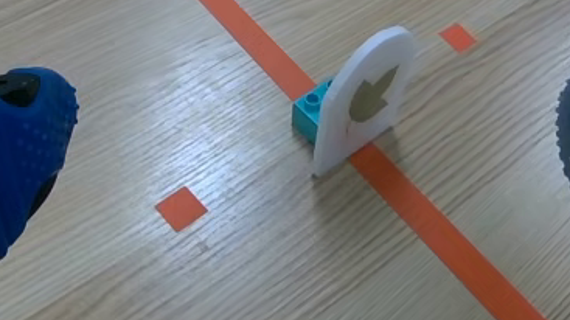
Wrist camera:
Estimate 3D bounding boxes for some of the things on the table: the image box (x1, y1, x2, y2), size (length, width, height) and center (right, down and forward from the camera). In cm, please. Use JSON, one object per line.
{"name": "white arrow sign", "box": [312, 26, 418, 176], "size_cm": [5.7, 1.7, 8.3], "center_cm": [4.0, -2.7, 31.4]}

